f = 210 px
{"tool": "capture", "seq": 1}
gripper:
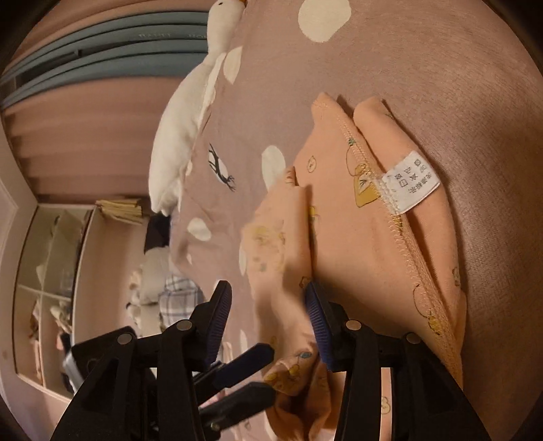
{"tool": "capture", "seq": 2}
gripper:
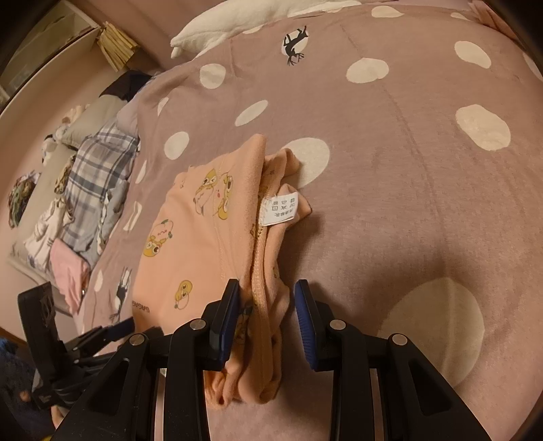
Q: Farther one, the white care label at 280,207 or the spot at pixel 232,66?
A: The spot at pixel 232,66 is further.
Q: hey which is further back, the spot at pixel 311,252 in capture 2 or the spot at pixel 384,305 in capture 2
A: Farther: the spot at pixel 311,252 in capture 2
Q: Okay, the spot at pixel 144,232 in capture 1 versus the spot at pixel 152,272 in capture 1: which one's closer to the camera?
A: The spot at pixel 152,272 in capture 1, I think.
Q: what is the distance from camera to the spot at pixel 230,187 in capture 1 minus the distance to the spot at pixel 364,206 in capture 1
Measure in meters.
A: The gap is 0.320 meters.
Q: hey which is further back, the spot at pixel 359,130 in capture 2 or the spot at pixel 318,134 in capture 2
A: The spot at pixel 318,134 in capture 2 is further away.
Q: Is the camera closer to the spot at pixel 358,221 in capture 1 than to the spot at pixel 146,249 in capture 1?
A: yes
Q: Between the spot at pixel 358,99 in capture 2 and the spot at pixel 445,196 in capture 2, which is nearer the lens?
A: Closer: the spot at pixel 445,196 in capture 2
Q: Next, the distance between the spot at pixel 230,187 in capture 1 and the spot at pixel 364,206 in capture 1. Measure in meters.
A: I'd say 0.355 meters.
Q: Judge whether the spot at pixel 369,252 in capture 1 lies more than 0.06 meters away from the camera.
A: yes
